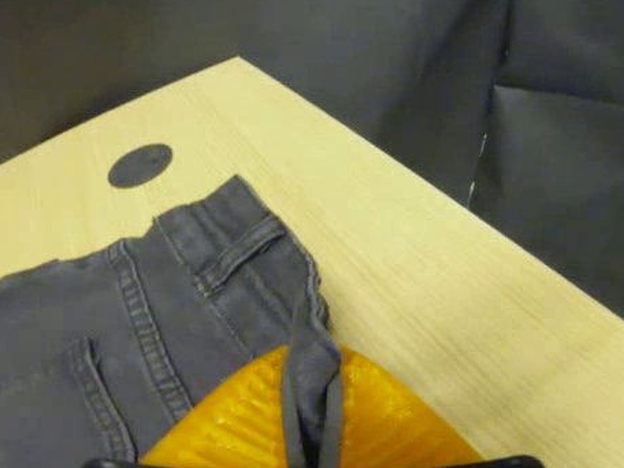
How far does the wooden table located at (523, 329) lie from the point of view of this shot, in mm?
151 millimeters
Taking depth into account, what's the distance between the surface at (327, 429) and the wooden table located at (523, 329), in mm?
92 millimeters
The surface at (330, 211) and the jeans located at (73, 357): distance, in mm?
148 millimeters
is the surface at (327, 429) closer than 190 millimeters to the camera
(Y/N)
Y
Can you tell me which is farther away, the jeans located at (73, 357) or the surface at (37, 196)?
the surface at (37, 196)
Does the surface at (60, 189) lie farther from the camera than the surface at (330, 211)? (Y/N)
Y
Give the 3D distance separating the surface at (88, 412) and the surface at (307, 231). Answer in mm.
138 millimeters
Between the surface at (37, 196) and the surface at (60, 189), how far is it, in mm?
24 millimeters
